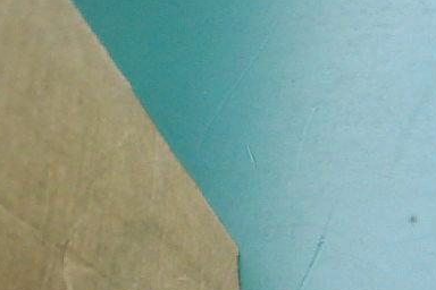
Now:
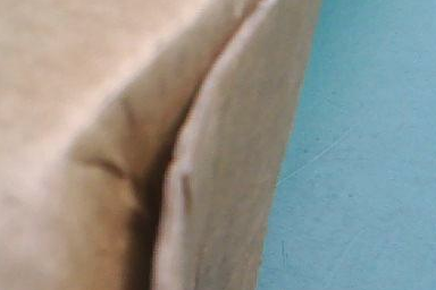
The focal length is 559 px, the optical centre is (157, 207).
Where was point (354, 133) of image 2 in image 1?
[281, 23]
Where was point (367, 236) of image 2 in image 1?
[320, 111]
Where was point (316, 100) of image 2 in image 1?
[238, 7]
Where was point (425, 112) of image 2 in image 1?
out of view
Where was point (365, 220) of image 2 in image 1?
[313, 98]
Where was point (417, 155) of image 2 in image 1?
[345, 20]
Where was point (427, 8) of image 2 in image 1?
out of view
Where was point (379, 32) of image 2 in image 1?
out of view
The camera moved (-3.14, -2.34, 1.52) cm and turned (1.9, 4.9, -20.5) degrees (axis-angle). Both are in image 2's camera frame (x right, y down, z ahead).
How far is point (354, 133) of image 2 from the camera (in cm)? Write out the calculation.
In image 1: (281, 23)
Lens distortion: small
Without the rotation = (281, 23) rotated by (-1.9, -4.9, 20.5) degrees = (283, 91)
Disparity in x = 283 − 354 = -71 px
Pixels from centre = 283 − 157 = 126 px
Depth = (focal length × move right − pixels from centre × move ahead) / disparity = (559 × (-3.14) − 126 × 1.52) / (-71) = (-1755.26 − 191.52) / (-71) = -1946.78 / (-71) = 27.4 cm
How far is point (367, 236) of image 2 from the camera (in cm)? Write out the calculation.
In image 1: (320, 111)
Lens distortion: small
Without the rotation = (320, 111) rotated by (-1.9, -4.9, 20.5) degrees = (289, 185)
Disparity in x = 289 − 367 = -78 px
Pixels from centre = 289 − 157 = 132 px
Depth = (focal length × move right − pixels from centre × move ahead) / disparity = (559 × (-3.14) − 132 × 1.52) / (-78) = (-1755.26 − 200.64) / (-78) = -1955.9 / (-78) = 25.1 cm
